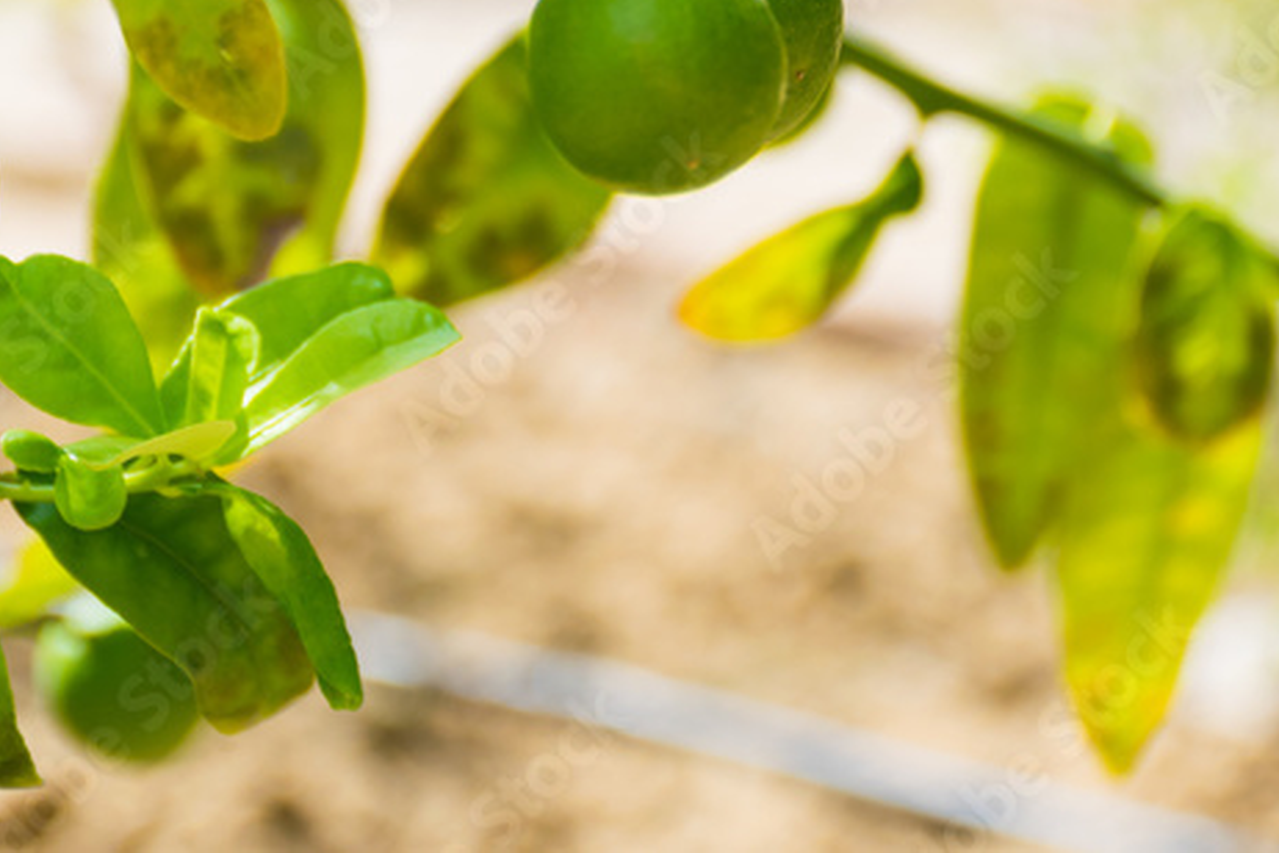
Work out how far the green leaf seen at <1045, 325> is from the camera's viewpoint. In centimetres, please. No need to be exact.
53
is the green leaf seen at <1045, 325> thinner than 5 cm across
(Y/N)
Y
Let me check the distance from the yellowing leaf seen at <1144, 574> to the green leaf seen at <1045, 325>. In centimetres, please. No need to be exact.
4
Does a 5 cm opening suffice to grasp the yellowing leaf seen at <1144, 574> across its width? (Y/N)
Y
What's the distance to the yellowing leaf seen at <1144, 574> from the camera position? In centimetres, please. No need to be exact.
53
